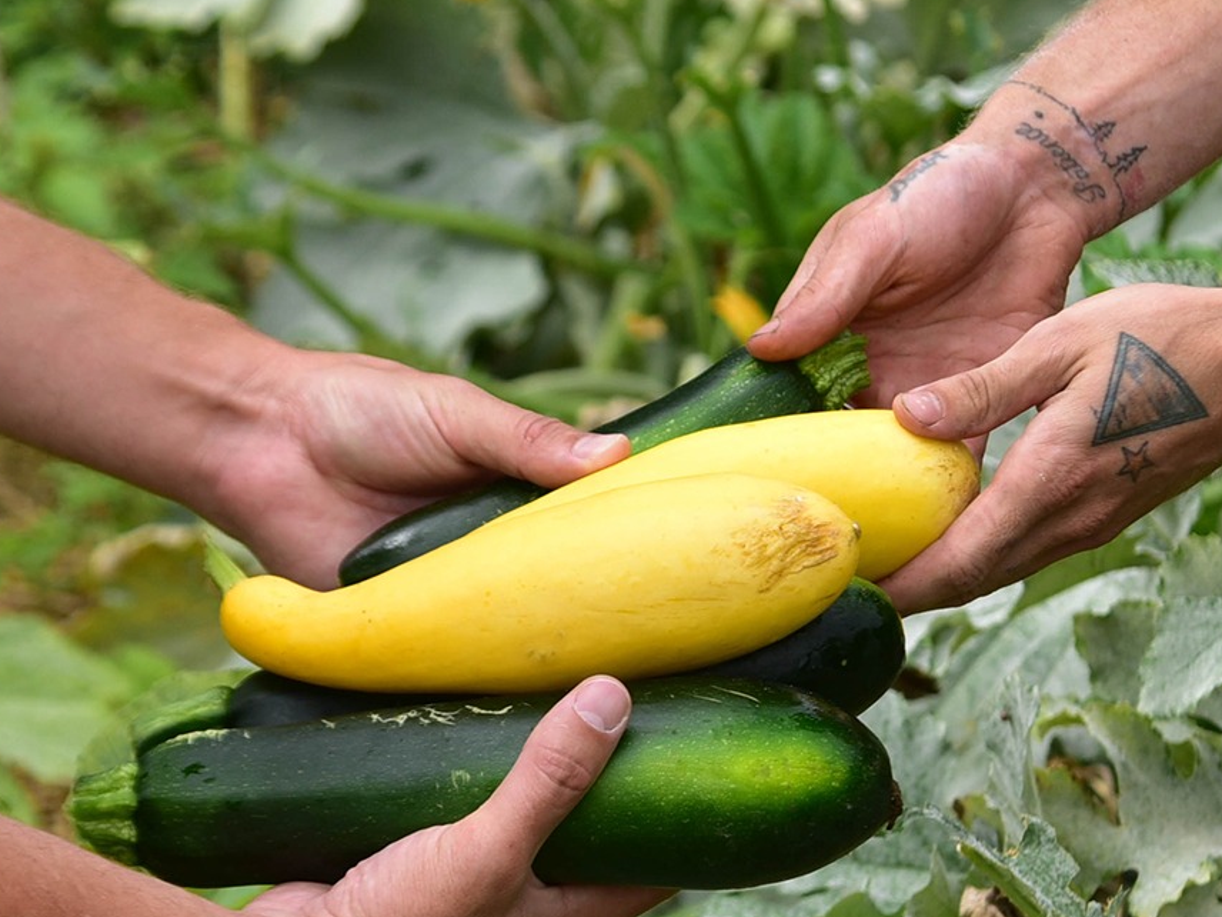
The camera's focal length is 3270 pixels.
(1) Where along the depth axis is the green zucchini at (447, 764), counting from the camera? (Unit: centimetres) Tell me briefly.
Solution: The green zucchini at (447, 764) sits about 104.8 cm away.
(2) Tell me the distance from the viewpoint to the spot at pixel (690, 632). (Unit: centimetres) Tell me briefly.
Solution: Its depth is about 103.8 cm.
(3) whats closer to the camera the spot at pixel (643, 542) or the spot at pixel (299, 474)
Tell me briefly.
Solution: The spot at pixel (643, 542) is in front.
(4) Say how far the spot at pixel (643, 542) is from the green zucchini at (447, 764). (Unit: centimetres) Tell me briefly.
Solution: The distance is about 9.5 cm.
(5) From the camera, how far is the spot at pixel (229, 793)? (Unit: centimetres) Tell me briefly.
Solution: Roughly 106.9 cm from the viewpoint.
